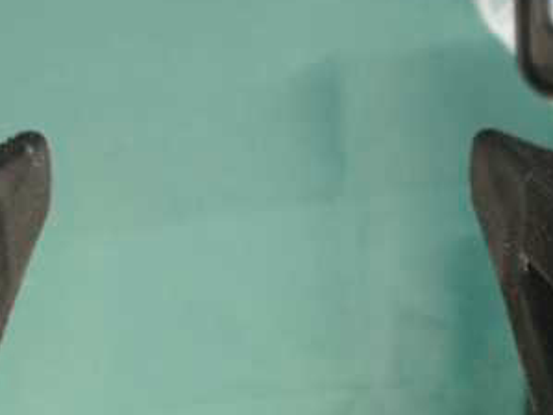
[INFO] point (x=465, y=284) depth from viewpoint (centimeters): 45.4
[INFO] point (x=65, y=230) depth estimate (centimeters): 42.5
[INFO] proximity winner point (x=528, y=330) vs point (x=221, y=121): point (x=528, y=330)
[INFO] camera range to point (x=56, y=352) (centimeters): 44.6
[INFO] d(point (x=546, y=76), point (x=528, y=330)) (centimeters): 18.0
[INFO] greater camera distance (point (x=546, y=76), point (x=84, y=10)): point (x=84, y=10)
